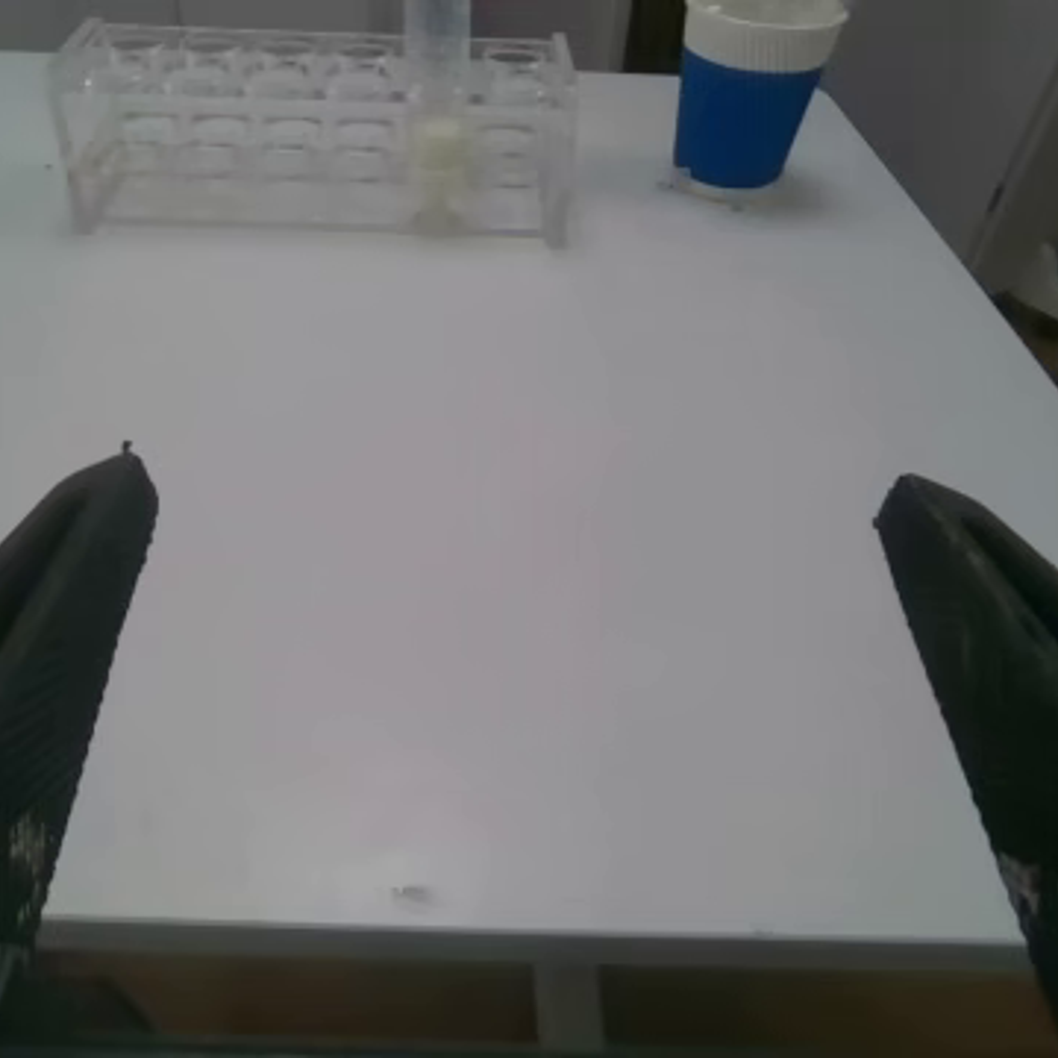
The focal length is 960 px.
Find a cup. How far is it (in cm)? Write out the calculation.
Pixel: (759, 42)
Edges: (683, 91), (809, 102)
Span in pixels = √((809 - 683)² + (102 - 91)²) = 126 px
True span ≈ 6.2 cm
Distance = focal length × true span / span in pixels = 960 × 6.2 / 126 = 47.2 cm
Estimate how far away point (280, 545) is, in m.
0.316
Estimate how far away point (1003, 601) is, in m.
0.096
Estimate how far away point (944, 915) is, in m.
0.232
